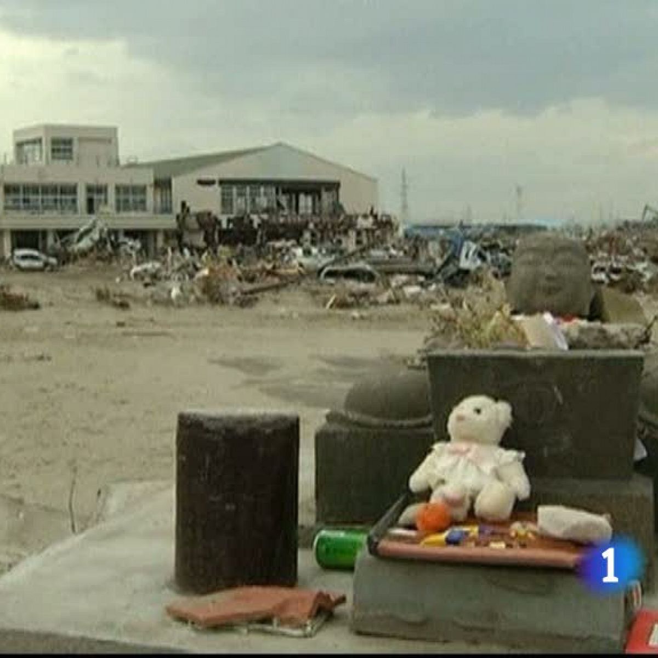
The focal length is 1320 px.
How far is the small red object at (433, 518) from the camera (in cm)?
537.5
